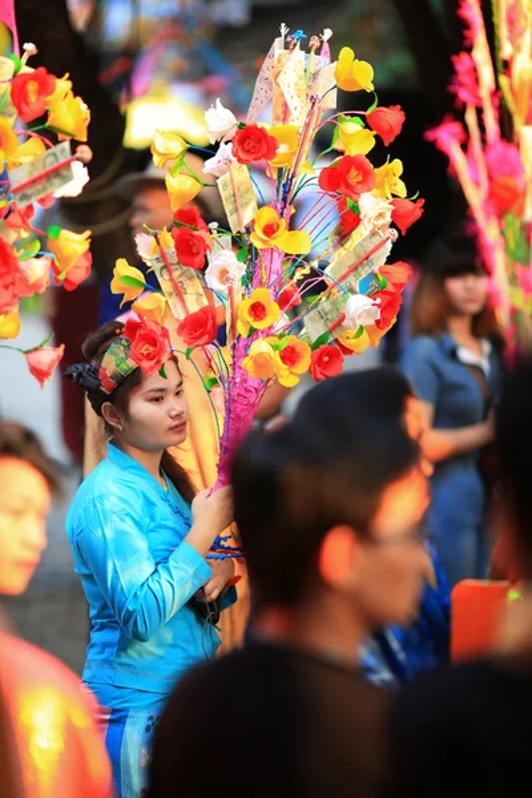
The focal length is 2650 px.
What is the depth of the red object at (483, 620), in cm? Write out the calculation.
Edges: (479, 580), (479, 656)
True span ≈ 16.4 cm
Span in the image = 656 - 580 = 76 px
Distance = focal length × true span / span in the image = 2650 × 16.4 / 76 = 571.8 cm
